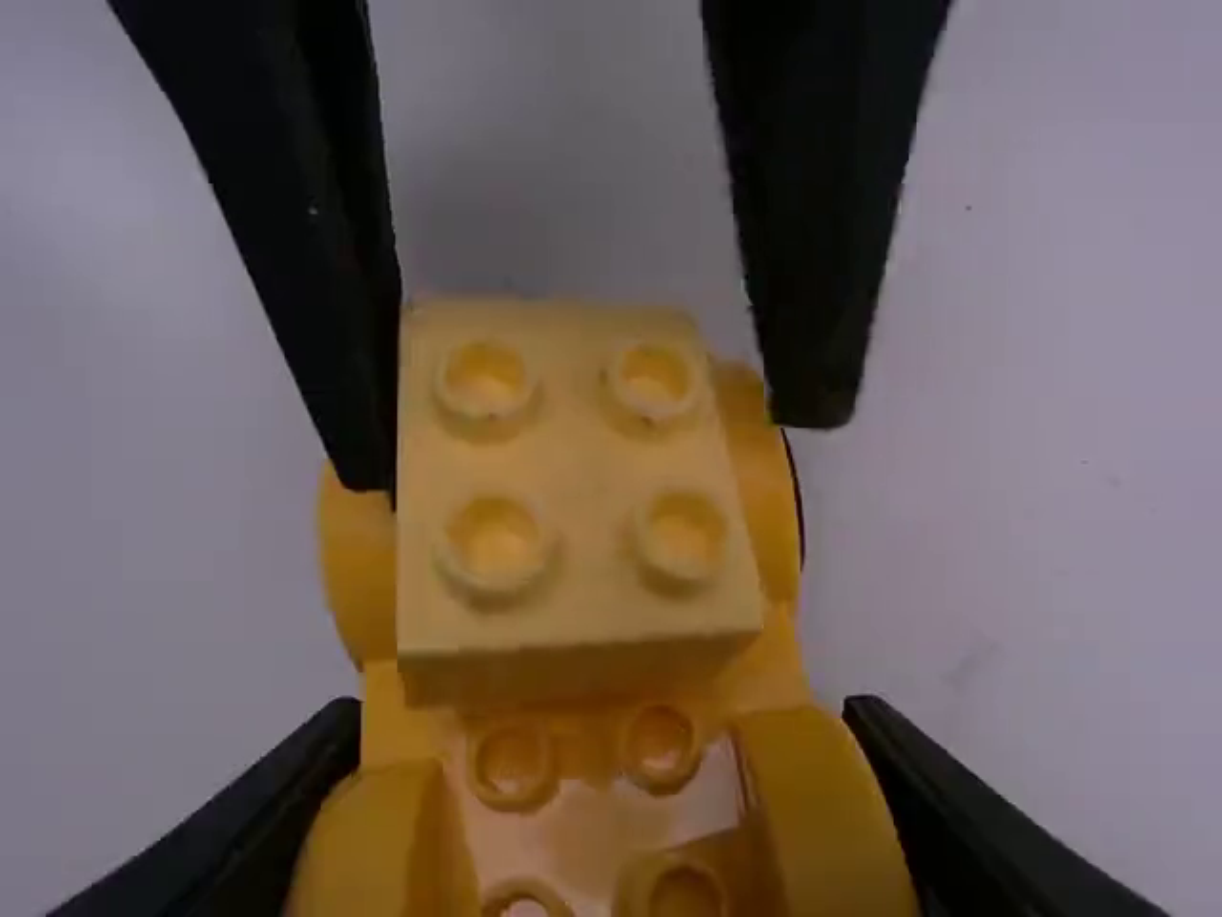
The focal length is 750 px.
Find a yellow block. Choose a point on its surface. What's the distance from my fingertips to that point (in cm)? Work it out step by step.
Where the fingertips would meet: at (618, 742), depth ≈ 9.5 cm
Yellow block: at (579, 562), depth ≈ 6.3 cm
Forward = object depth - fingertip depth = 6.3 - 9.5 = -3.2 cm
Right of the fingertips ≈ -0.4 cm
Down from the fingertips ≈ -2.7 cm
Straight-line distance = √(forward² + right² + down²) = √((-3.2)² + (-0.4)² + (-2.7)²) = 4.2 cm
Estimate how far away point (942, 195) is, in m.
0.152
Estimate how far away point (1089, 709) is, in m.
0.101
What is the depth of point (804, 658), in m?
0.106
